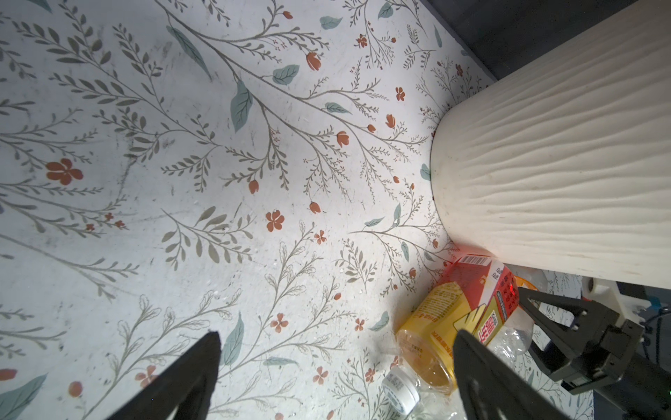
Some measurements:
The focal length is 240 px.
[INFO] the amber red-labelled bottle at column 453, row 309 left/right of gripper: right
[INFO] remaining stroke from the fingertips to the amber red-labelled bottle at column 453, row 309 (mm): 105
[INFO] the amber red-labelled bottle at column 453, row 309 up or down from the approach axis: down
